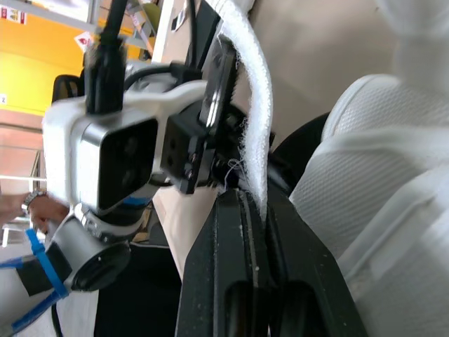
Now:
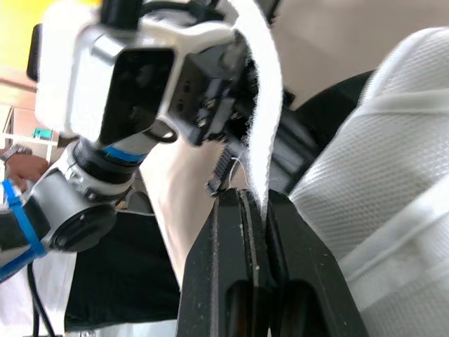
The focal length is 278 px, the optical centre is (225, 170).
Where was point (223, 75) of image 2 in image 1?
[201, 131]
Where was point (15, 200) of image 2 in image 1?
[38, 247]
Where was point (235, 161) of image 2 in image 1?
hidden
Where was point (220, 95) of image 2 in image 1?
[201, 149]
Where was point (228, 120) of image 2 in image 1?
[213, 167]
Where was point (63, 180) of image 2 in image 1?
[80, 226]
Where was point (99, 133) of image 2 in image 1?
[97, 197]
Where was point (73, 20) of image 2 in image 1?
[69, 112]
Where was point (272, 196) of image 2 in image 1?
on the gripper
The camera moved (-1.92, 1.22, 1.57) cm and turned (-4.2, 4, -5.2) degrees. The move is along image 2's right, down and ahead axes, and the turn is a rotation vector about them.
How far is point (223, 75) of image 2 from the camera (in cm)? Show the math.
In image 1: (201, 131)
Lens distortion: small
Without the rotation = (201, 131) rotated by (4.2, -4, 5.2) degrees = (186, 107)
Shift in x = 186 − 223 = -37 px
Pixels from centre = 186 − 225 = -39 px
Depth = (focal length × move right − pixels from centre × move ahead) ÷ shift = (278 × (-1.92) − (-39) × 1.57) ÷ (-37) = (-533.76 − (-61.23)) ÷ (-37) = -472.53 ÷ (-37) = 12.8 cm
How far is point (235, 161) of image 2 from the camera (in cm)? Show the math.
In image 1: hidden, so can't triangulate
Depth ≈ 16.8 cm
